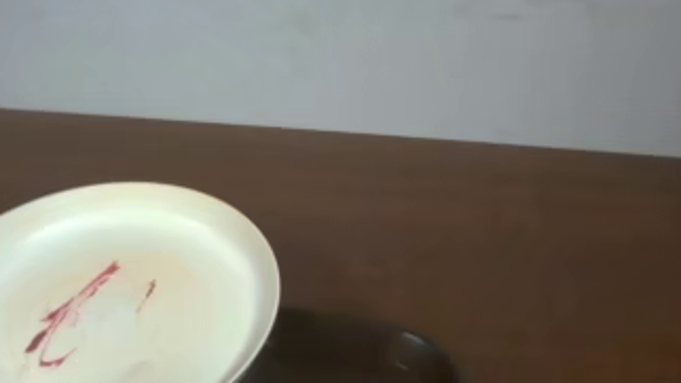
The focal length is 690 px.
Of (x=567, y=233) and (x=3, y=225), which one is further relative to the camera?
(x=567, y=233)

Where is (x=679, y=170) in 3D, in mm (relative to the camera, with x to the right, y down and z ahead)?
(289, -18, 598)

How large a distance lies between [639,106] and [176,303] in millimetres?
446

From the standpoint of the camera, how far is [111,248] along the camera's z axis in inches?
15.67

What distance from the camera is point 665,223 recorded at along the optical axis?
1.685ft

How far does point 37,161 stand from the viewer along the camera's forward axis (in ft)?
1.815

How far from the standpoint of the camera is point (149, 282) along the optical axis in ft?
1.241

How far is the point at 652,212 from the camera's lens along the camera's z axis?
1.737 feet

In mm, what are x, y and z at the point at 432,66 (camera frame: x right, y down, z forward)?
(80, -109, 606)

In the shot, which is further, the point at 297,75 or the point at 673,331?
the point at 297,75

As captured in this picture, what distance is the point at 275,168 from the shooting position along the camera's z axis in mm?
567

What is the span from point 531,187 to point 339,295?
0.720 feet

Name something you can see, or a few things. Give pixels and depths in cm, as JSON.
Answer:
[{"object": "white plate", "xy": [94, 314], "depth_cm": 35.9}]

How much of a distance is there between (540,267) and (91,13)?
17.16 inches

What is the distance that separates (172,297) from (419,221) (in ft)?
0.656

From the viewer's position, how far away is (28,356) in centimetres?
33.4

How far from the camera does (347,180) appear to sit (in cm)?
54.9

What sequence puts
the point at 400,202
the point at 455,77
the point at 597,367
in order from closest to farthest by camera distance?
the point at 597,367 → the point at 400,202 → the point at 455,77
